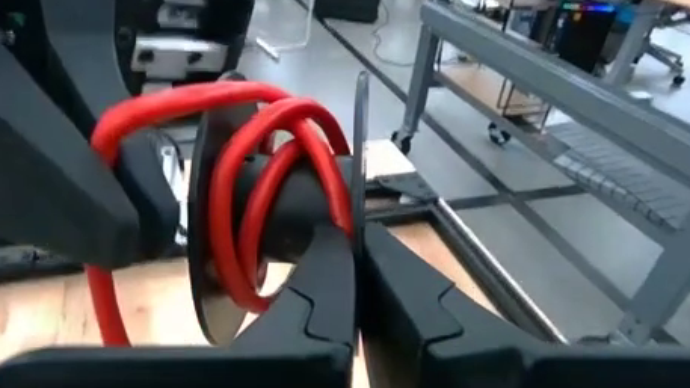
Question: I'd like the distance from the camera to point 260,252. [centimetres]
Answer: Estimated at 11.3 cm.

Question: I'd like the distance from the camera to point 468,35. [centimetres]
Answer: That's 168.3 cm.

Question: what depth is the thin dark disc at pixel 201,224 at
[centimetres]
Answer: The thin dark disc at pixel 201,224 sits about 10.3 cm away.

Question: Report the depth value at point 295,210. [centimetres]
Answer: Close to 11.0 cm.

